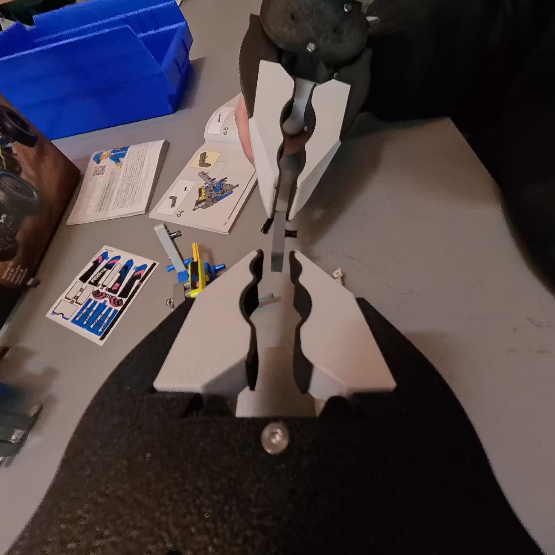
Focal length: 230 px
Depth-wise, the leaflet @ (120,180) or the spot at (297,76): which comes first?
the spot at (297,76)

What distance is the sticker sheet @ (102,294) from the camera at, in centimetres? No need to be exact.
22 cm

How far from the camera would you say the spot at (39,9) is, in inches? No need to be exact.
79 in

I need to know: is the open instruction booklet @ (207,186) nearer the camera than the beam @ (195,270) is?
no

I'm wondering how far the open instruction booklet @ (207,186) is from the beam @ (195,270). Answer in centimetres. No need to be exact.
15 cm

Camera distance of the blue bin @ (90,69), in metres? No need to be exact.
0.31 m

